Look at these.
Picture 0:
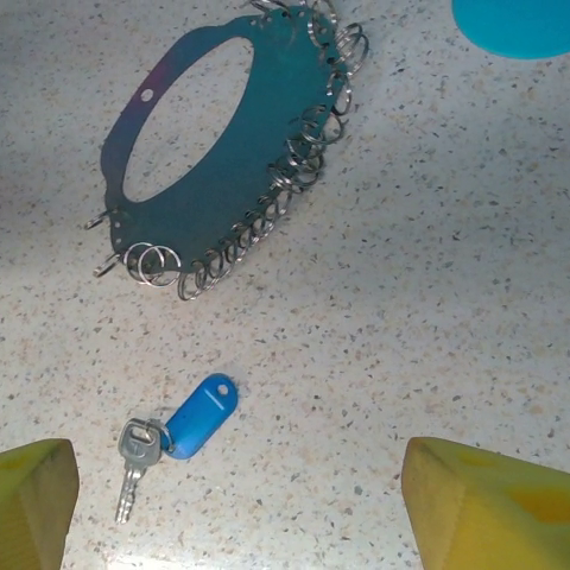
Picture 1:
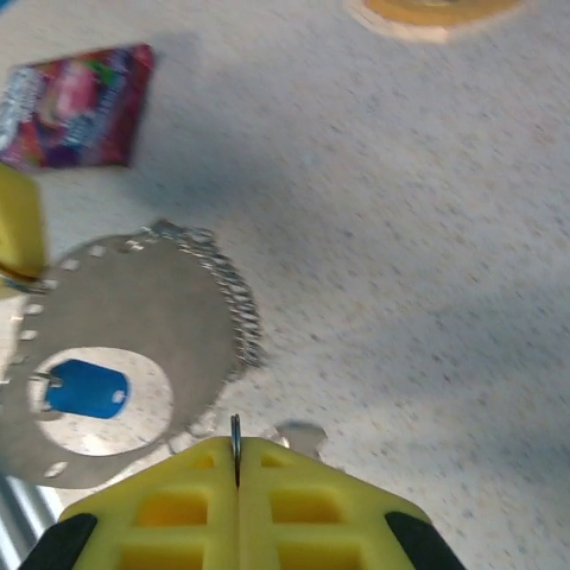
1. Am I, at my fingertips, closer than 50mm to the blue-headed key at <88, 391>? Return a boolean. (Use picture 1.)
False
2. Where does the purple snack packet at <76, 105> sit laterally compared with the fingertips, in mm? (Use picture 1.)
136mm to the left to line up with the purple snack packet at <76, 105>.
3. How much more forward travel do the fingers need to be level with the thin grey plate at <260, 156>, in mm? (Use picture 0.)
About 187mm, forward only.
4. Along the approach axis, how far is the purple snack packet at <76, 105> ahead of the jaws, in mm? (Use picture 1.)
Roughly 355mm.
